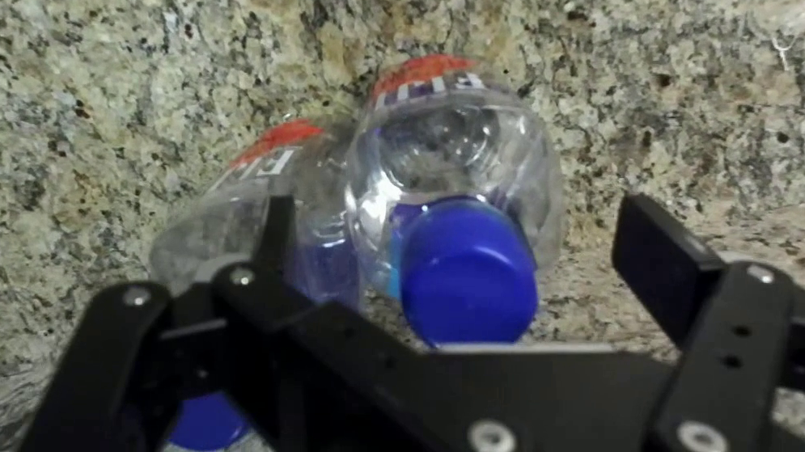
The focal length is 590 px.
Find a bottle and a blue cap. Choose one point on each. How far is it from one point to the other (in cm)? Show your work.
Bottle: pixel (455, 210), depth ≈ 14.1 cm
Blue cap: pixel (469, 299), depth ≈ 12.8 cm
Offset across the image ≈ 1.8 cm
Depth offset = 14.1 − 12.8 = 1.3 cm
Straight-line distance = √(offset across the image² + depth offset²) = √(1.8² + 1.3²) = 2.2 cm
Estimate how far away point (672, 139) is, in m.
0.291
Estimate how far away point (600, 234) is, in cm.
31.0
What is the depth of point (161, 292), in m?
0.111
